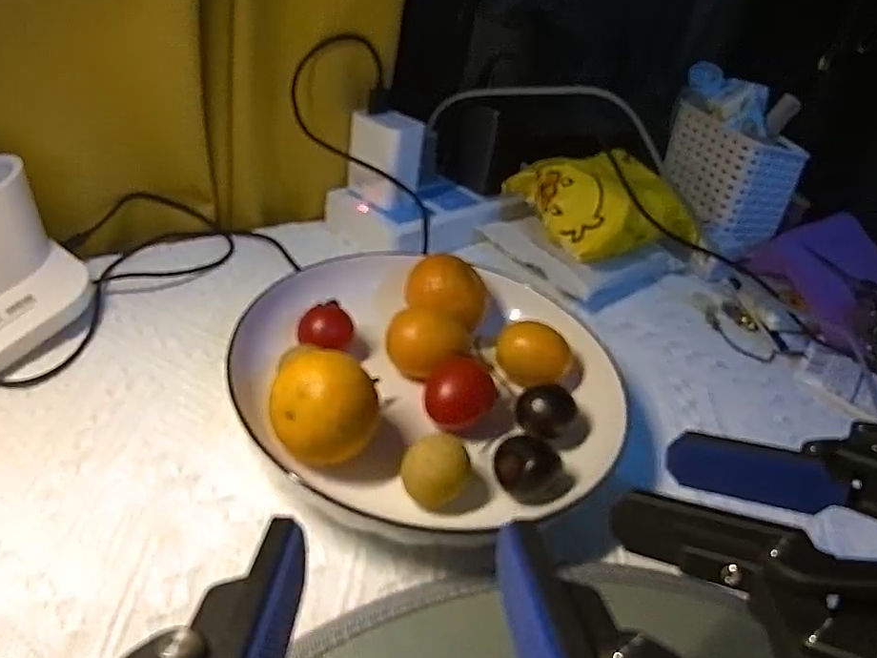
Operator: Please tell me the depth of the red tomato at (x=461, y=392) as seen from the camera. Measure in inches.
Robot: 9.4
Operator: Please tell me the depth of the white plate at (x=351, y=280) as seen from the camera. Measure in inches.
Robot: 11.8
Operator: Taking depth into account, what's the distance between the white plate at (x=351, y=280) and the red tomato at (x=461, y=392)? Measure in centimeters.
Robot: 9.8
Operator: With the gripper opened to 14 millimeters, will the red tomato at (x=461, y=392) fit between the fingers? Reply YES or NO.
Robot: NO.
